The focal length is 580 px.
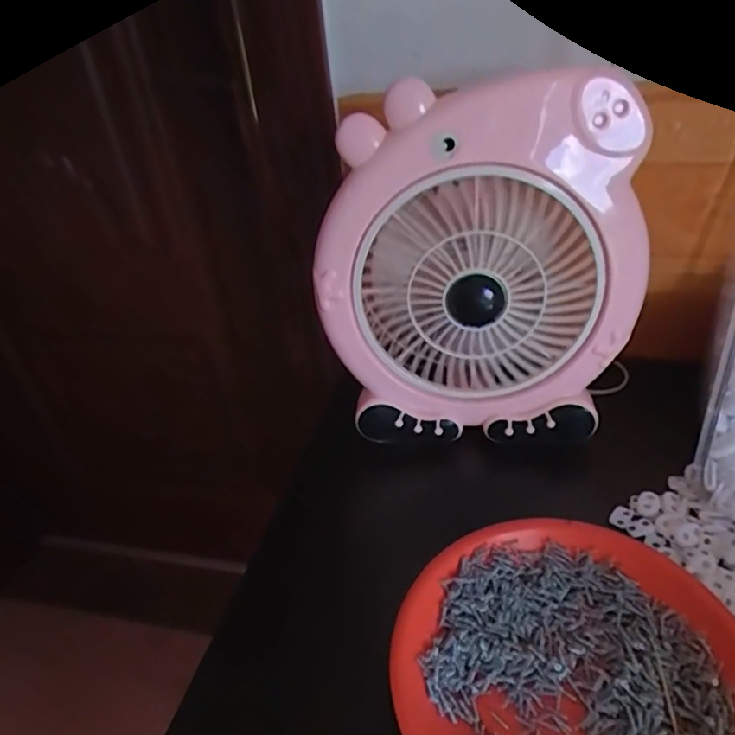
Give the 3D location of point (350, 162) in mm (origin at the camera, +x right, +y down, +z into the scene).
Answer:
(-12, -146, 415)

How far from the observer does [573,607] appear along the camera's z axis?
36.9 centimetres

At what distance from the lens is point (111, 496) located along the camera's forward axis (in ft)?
4.348

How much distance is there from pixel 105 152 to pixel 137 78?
106 mm

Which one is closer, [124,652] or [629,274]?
[629,274]

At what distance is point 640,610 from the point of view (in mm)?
360

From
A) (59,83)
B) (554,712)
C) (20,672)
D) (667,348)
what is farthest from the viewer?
(20,672)

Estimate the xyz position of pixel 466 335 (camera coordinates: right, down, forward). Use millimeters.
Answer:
(76, -24, 450)

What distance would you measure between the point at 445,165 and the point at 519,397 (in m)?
0.197

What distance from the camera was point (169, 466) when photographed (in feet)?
4.510

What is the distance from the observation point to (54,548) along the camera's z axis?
4.225ft

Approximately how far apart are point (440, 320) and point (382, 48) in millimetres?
271

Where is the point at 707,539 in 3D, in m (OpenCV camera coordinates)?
(0.231, 0.117, 0.396)

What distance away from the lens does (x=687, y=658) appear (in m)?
0.331

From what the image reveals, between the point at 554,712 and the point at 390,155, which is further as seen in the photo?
the point at 390,155

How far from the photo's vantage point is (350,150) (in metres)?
0.410

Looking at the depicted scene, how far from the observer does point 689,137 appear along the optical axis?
17.95 inches

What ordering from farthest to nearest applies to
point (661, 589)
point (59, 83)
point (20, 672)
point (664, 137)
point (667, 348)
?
point (20, 672), point (59, 83), point (667, 348), point (664, 137), point (661, 589)

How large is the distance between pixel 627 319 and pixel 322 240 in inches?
9.33

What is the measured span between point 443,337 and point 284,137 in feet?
0.783

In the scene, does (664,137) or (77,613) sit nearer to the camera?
(664,137)

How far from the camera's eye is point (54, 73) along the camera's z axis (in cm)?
59.5

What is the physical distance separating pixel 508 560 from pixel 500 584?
1.8 cm
